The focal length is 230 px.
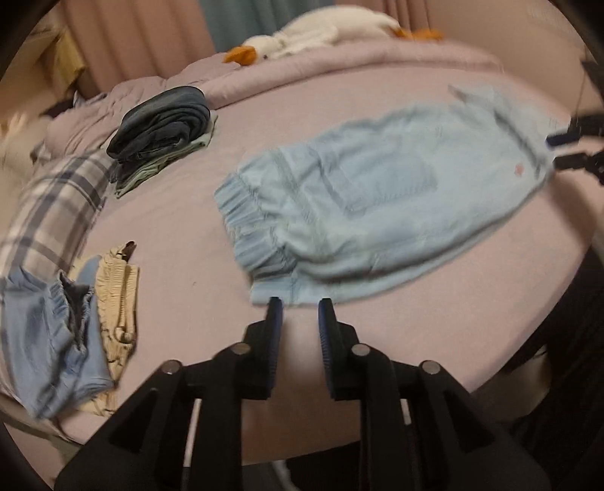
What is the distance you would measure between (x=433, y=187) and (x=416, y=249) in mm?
80

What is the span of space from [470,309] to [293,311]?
12.8cm

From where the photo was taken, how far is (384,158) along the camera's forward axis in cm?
21.4

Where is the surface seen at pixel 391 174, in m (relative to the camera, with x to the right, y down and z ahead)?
(0.084, -0.068, 0.200)

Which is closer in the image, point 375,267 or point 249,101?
point 375,267

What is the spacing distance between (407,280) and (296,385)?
0.103 metres

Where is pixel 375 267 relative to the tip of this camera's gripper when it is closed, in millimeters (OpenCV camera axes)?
(50, -21, 23)

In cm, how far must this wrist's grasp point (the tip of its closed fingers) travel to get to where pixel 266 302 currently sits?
4.2

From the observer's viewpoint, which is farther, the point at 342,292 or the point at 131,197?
the point at 131,197

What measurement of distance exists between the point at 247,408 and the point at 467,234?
210mm

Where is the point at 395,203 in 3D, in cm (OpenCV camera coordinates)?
(7.7, -3.6, 18.0)

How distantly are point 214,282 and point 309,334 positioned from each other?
0.093m

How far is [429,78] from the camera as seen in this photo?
394 mm

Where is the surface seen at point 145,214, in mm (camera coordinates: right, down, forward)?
(-226, -46, 276)

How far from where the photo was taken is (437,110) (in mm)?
269

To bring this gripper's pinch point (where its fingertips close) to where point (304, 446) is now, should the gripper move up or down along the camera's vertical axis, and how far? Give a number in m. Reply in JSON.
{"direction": "down", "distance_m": 0.087}

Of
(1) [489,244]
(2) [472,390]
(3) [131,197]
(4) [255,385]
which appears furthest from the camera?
(3) [131,197]

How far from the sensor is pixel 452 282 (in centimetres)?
14.2

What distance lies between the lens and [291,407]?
12.1 cm

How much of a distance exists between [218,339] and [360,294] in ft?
0.358

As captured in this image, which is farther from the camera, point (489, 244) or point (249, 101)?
point (249, 101)

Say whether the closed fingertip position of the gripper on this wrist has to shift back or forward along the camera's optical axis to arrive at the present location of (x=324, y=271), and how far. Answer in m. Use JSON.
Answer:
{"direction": "forward", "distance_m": 0.024}

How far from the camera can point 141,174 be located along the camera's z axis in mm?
322

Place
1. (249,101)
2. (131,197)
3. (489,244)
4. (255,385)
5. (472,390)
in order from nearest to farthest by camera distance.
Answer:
(255,385) → (472,390) → (489,244) → (131,197) → (249,101)

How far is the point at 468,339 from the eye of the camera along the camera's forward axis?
11.7 centimetres

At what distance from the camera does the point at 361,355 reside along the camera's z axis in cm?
7.3

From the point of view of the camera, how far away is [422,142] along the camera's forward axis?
0.232 m
